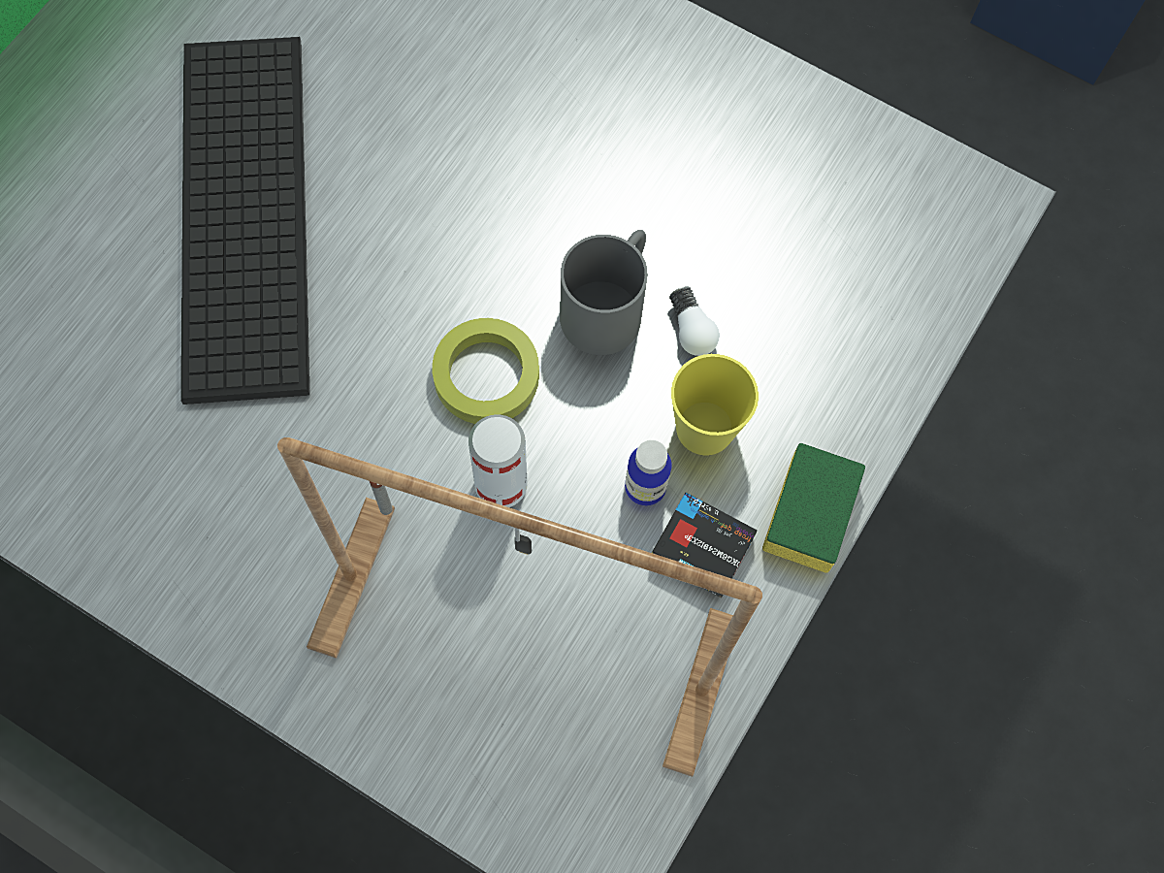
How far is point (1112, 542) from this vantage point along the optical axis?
2273 mm

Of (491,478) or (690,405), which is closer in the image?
(491,478)

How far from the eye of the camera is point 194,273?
5.007ft

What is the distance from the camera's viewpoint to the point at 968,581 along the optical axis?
224.6 cm

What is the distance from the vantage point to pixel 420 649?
55.48 inches

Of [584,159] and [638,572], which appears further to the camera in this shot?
[584,159]

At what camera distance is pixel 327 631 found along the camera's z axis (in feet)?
4.597

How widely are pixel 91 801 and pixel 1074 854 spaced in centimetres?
136.6

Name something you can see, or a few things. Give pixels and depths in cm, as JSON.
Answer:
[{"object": "keyboard", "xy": [243, 222], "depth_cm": 155.1}, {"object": "cup", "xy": [712, 402], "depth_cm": 149.8}]

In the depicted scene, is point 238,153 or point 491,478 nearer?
point 491,478

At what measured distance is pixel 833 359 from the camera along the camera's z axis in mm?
1525

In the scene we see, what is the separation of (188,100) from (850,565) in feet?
3.982

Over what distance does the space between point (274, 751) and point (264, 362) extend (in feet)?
2.782

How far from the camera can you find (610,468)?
1.478 metres

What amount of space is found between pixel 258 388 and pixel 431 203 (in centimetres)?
28.1

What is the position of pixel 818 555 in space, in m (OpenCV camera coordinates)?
(0.230, 0.116, 1.408)

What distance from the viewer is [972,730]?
2.166m

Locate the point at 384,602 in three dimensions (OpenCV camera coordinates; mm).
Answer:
(-194, 164, 1424)
